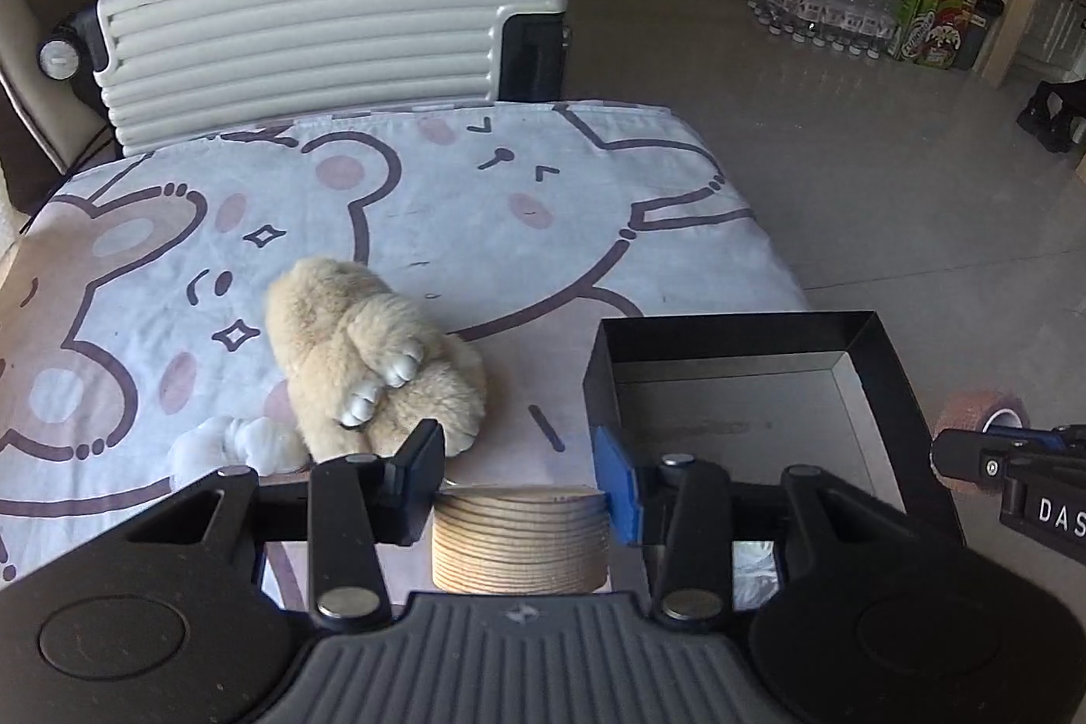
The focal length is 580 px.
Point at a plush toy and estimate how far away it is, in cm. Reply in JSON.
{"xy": [368, 368], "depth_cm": 30.0}
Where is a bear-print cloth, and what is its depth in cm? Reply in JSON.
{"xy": [528, 224], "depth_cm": 46.8}
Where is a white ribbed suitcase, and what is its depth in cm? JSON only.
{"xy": [407, 1], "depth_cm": 47.7}
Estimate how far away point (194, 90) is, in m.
0.484
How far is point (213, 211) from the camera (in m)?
0.463
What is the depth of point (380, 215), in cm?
46.6
